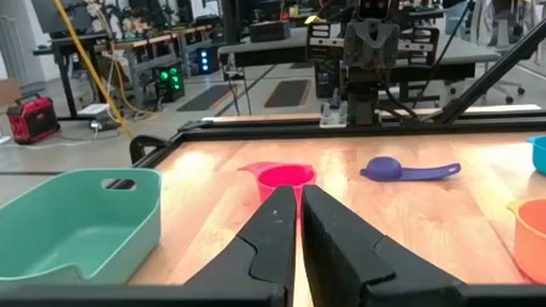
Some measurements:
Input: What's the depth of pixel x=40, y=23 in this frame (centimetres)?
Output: roughly 406.4 cm
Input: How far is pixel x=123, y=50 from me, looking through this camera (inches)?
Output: roughly 186.2 in
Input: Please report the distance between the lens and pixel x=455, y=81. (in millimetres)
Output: roughly 1110 mm
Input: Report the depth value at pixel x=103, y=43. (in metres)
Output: roughly 4.597 m
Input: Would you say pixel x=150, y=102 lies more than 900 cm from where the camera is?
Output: no
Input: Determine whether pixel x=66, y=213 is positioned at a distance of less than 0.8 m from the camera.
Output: yes
